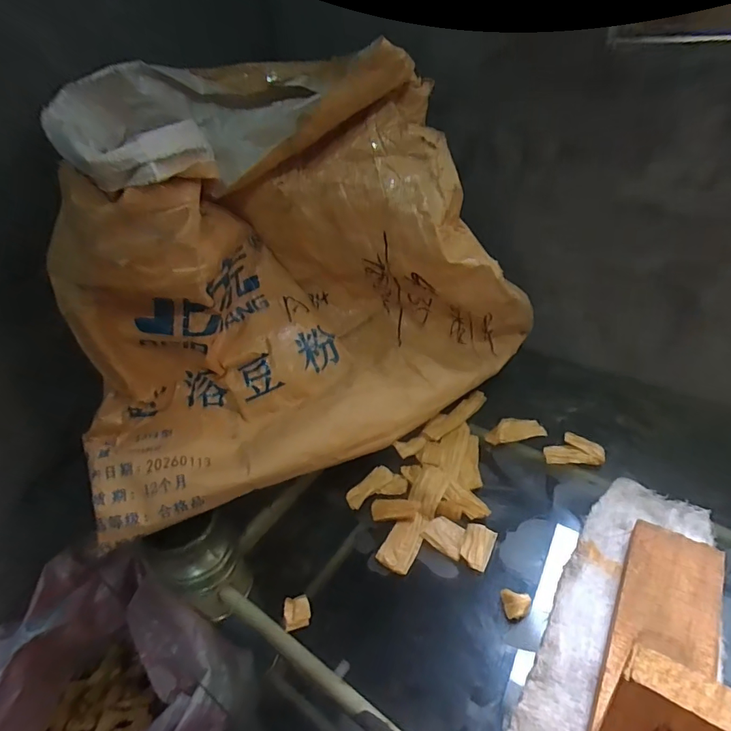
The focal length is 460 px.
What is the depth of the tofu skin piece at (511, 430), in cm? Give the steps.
Edge pixels: (484, 438), (544, 428)
Real size ≈ 6.4 cm
Size in pixels = √((544 − 484)² + (438 − 428)²) = 61 px
Distance from the camera = focal length × real size ÷ size in pixels = 460 × 6.4 ÷ 61 = 48.3 cm
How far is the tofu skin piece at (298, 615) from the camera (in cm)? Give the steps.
Edge pixels: (297, 596), (297, 630)
Real size ≈ 2.7 cm
Size in pixels = 630 − 596 = 34 px
Distance from the camera = focal length × real size ÷ size in pixels = 460 × 2.7 ÷ 34 = 36.5 cm
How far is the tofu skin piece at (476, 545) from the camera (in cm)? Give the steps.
Edge pixels: (484, 525), (469, 568)
Real size ≈ 3.8 cm
Size in pixels = √((484 − 469)² + (568 − 525)²) = 46 px
Distance from the camera = focal length × real size ÷ size in pixels = 460 × 3.8 ÷ 46 = 38.0 cm
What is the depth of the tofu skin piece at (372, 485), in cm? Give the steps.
Edge pixels: (348, 506), (389, 469)
Real size ≈ 5.3 cm
Size in pixels = √((389 − 348)² + (506 − 469)²) = 55 px
Distance from the camera = focal length × real size ÷ size in pixels = 460 × 5.3 ÷ 55 = 44.3 cm
